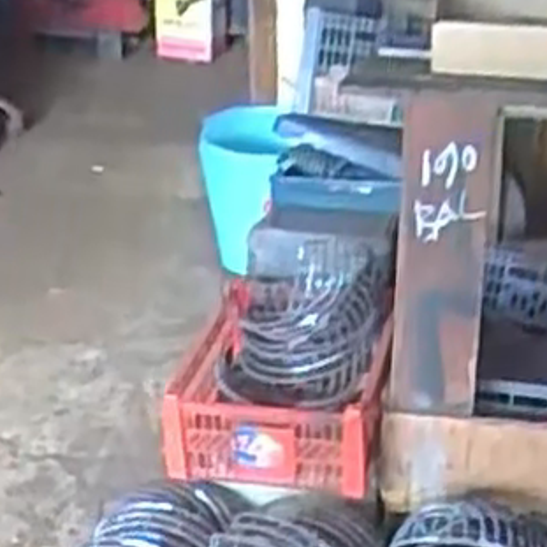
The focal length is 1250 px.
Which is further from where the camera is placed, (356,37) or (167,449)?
(356,37)

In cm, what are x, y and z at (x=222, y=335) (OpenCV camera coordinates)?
(-8.4, 10.1, 205.1)

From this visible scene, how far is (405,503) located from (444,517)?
172 mm

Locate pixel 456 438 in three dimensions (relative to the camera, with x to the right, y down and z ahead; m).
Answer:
(0.275, 0.249, 1.892)

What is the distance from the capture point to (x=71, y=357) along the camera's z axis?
2.58 metres

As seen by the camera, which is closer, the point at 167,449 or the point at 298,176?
the point at 167,449

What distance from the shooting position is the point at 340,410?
186.7cm

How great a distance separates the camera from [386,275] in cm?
208.3

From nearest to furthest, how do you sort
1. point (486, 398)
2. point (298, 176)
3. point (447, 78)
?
point (447, 78)
point (486, 398)
point (298, 176)

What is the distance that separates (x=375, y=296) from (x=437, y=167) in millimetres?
363

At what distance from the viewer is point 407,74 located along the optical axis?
1772 millimetres

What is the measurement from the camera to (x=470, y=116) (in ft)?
5.63

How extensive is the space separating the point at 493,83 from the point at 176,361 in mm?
1036

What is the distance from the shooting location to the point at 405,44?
2.02 meters

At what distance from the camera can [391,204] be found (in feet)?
7.27

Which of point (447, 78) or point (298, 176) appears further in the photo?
point (298, 176)

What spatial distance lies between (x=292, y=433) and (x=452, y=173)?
0.45 meters

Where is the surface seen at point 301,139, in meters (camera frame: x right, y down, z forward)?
(0.051, -0.246, 2.353)

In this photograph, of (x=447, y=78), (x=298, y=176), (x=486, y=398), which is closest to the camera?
(x=447, y=78)

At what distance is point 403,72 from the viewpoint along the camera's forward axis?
1.77m

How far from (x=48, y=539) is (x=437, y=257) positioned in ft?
2.56

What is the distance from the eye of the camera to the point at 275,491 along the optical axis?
75.76 inches

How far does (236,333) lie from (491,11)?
65.0cm
